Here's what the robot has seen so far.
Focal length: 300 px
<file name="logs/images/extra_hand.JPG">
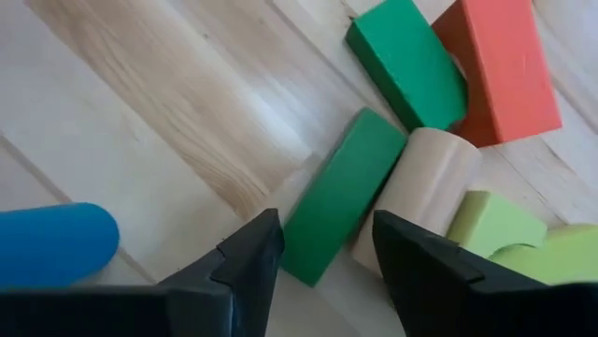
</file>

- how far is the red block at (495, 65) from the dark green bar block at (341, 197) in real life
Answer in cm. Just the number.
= 7.5
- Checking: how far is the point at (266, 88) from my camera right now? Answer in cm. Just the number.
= 13.3
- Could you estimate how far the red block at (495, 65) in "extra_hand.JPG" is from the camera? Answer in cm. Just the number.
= 11.1
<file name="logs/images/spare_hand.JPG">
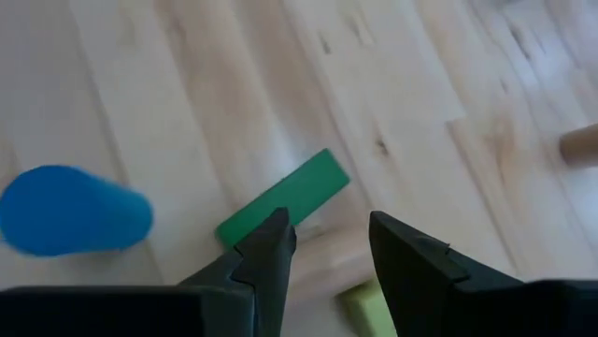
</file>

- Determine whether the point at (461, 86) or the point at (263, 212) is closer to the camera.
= point at (263, 212)
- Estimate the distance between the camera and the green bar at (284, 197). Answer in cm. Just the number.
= 16.2
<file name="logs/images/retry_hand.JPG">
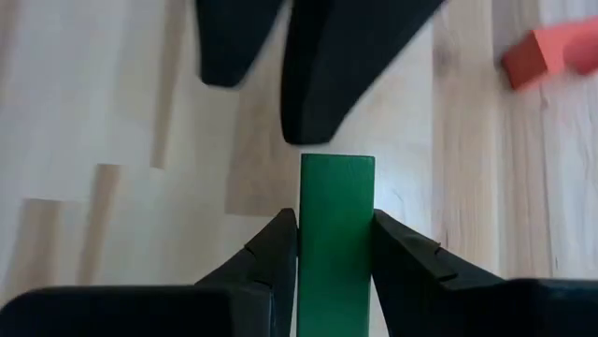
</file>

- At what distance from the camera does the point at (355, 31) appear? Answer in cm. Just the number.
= 5.1
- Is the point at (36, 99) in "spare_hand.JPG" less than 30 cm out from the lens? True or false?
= True.
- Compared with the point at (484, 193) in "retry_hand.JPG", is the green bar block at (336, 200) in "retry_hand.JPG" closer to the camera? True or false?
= True.
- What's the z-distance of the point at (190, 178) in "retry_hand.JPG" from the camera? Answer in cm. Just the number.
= 19.7
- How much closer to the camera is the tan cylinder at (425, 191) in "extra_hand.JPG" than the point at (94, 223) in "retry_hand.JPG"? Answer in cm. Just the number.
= 8.0
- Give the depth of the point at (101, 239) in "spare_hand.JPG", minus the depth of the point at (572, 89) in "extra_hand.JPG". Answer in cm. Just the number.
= -3.7
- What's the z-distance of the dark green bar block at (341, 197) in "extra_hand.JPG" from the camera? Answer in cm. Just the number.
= 12.0
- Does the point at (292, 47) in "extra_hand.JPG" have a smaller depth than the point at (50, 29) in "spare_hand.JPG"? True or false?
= True.
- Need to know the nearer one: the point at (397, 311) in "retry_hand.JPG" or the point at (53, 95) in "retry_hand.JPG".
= point at (397, 311) in "retry_hand.JPG"
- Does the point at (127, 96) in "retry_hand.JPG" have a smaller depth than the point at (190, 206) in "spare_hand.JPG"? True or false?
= False.
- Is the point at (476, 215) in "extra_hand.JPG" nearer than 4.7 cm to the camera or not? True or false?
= False.
